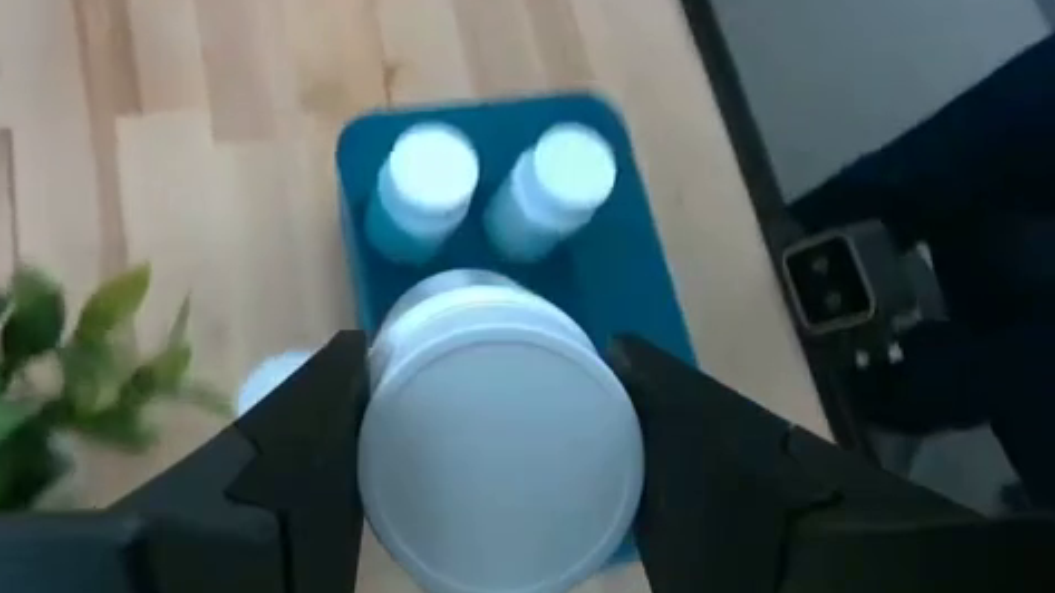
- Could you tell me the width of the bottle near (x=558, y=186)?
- 3.7 centimetres
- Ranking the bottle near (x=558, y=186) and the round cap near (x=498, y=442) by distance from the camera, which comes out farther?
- the bottle
